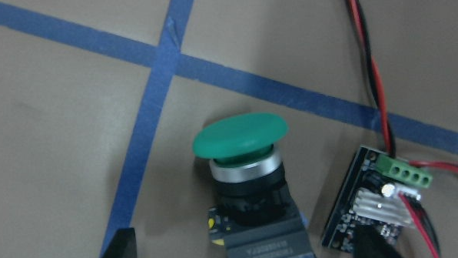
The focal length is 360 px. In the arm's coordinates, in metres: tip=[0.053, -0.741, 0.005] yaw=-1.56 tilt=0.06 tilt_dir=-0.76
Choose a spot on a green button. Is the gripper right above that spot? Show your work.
Green button: pixel (241, 135)
Going straight down, the gripper lands at: (241, 234)
Error right in the image ≈ -0.002 m
Error up in the image ≈ 0.049 m
Image right, in the arm's axes = (cos(yaw), sin(yaw)) = (cos(-1.56), sin(-1.56)) = (0.011, -1.000)
Image up, in the arm's axes = (-sin(yaw), cos(yaw)) = (1.000, 0.011)
Move = error right × image right + error up × image up = -0.002 × (0.011, -1.000) + 0.049 × (1.000, 0.011) = (0.049, 0.003) m
Target = tip + move = (0.053, -0.741) + (0.049, 0.003) = (0.102, -0.738) m
Length of the move = √(0.049² + 0.003²) = 0.049 m
Lined up (within 0.02 m)? 0.049 ≥ 0.02, so no
